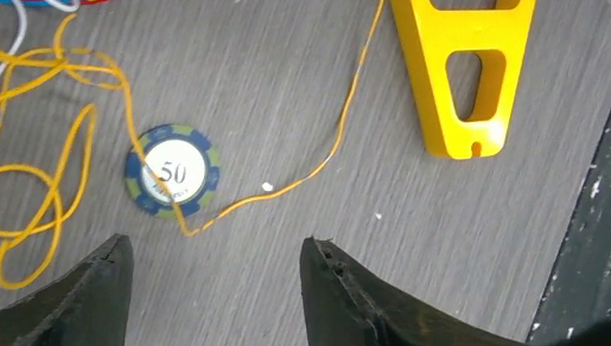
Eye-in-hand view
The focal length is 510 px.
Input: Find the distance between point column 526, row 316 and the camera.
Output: 31.7 cm
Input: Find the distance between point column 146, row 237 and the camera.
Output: 21.1 cm
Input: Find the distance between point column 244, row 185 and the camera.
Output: 22.9 cm
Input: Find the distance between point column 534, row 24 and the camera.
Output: 29.4 cm
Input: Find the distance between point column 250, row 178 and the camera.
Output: 23.0 cm
